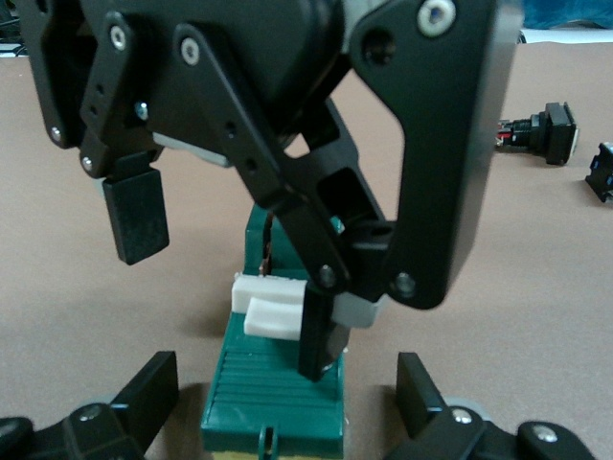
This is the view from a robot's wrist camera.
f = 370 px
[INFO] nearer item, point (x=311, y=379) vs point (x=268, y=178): point (x=268, y=178)
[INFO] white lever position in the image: (x=273, y=307)
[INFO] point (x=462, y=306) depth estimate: 183 mm
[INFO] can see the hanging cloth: no
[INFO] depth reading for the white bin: can't see any white bin
